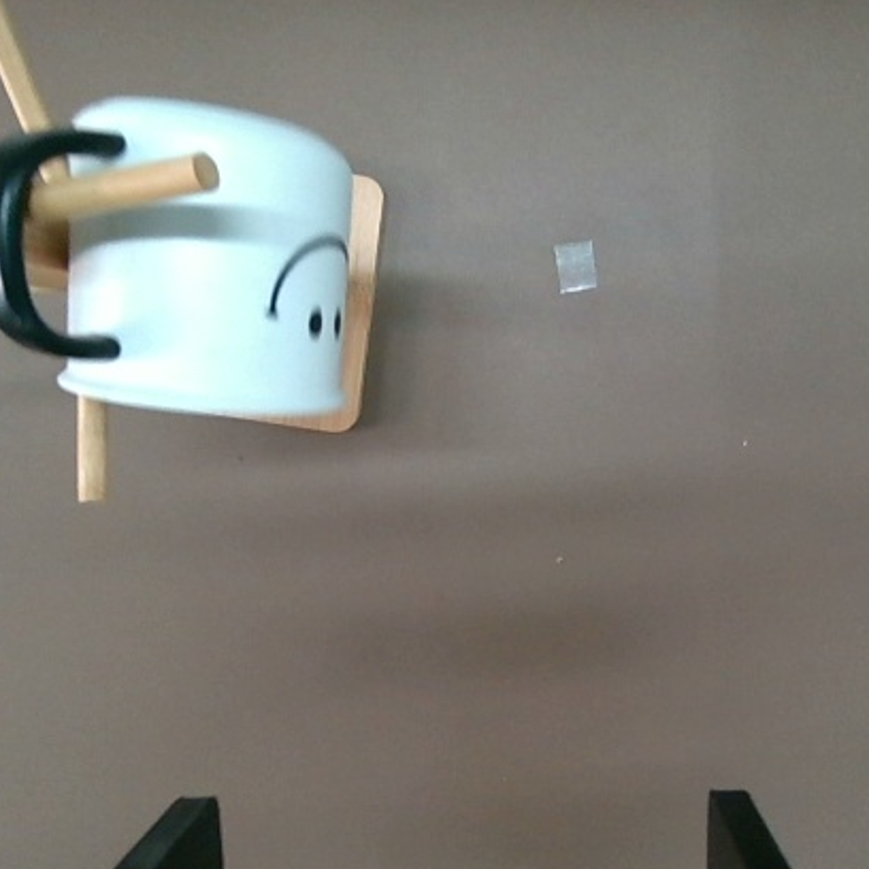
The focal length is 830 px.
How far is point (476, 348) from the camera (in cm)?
53.2
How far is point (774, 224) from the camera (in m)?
0.525
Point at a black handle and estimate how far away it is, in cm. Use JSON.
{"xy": [1, 188], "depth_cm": 20.8}
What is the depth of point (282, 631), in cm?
56.0
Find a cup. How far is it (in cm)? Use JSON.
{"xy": [205, 294], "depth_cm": 24.3}
